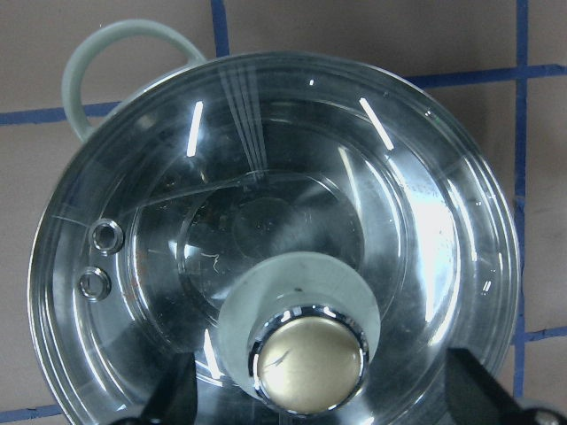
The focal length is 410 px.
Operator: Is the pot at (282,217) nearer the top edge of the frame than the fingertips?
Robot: yes
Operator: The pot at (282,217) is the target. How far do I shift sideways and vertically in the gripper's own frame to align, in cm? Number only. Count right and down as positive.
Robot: [-1.5, -4.1]
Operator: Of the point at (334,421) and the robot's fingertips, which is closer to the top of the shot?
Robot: the robot's fingertips
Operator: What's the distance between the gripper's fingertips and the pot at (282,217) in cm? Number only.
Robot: 14.4
